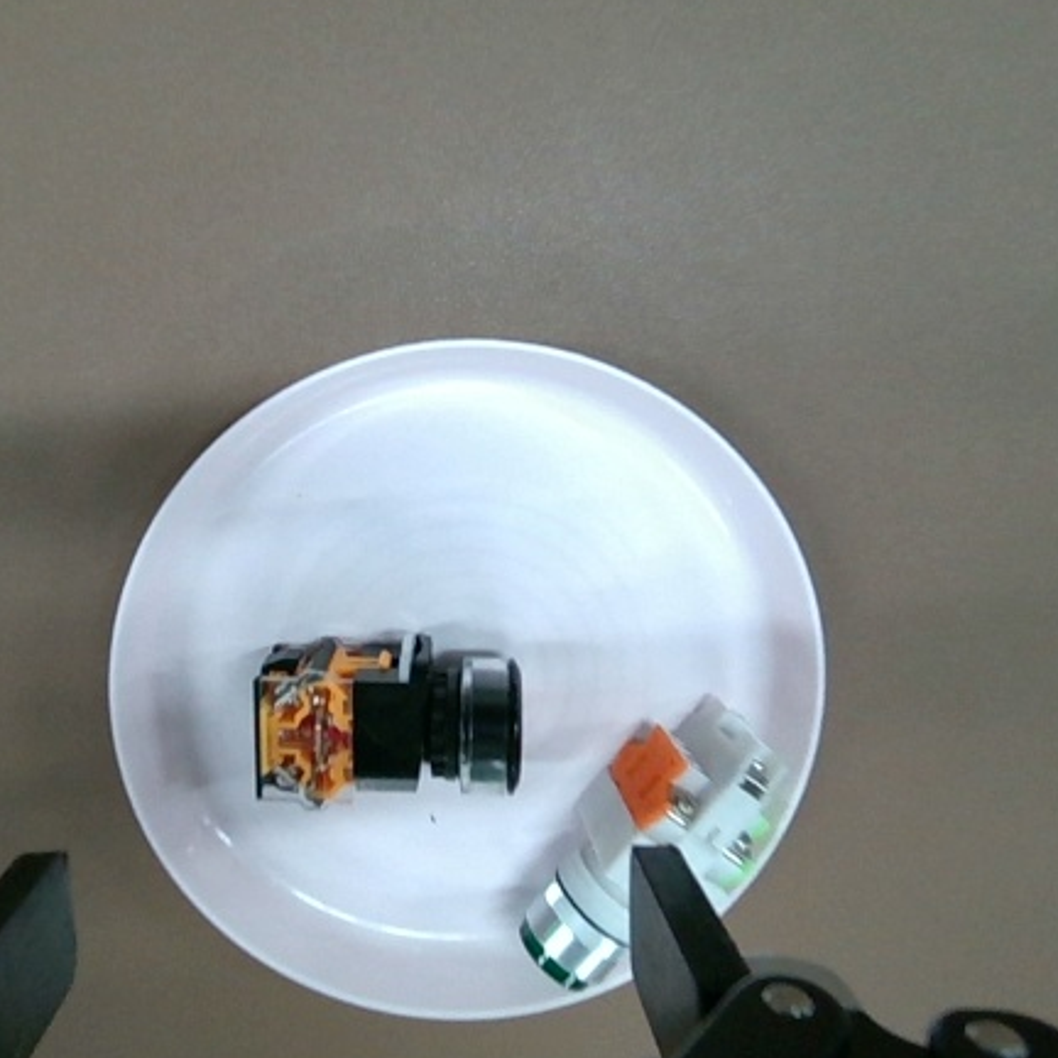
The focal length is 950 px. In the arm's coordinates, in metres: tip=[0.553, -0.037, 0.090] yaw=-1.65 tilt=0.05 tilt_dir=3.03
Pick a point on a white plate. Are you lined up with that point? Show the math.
White plate: at (508, 498)
Going straight down, the gripper lands at: (365, 716)
Offset right in the picture ~ 0.038 m
Offset up in the picture ~ 0.050 m
Picture right, in the arm's axes = (cos(yaw), sin(yaw)) = (cos(-1.65), sin(-1.65)) = (-0.079, -0.997)
Picture up, in the arm's axes = (-sin(yaw), cos(yaw)) = (0.997, -0.079)
Move = offset right * picture right + offset up * picture up = 0.038 * (-0.079, -0.997) + 0.050 * (0.997, -0.079) = (0.047, -0.042) m
Target = tip + move = (0.553, -0.037) + (0.047, -0.042) = (0.600, -0.079) m
Length of the move = sqrt(0.047**2 + (-0.042)**2) = 0.063 m
Lined up (within 0.02 m)? 0.063 >= 0.02, so no
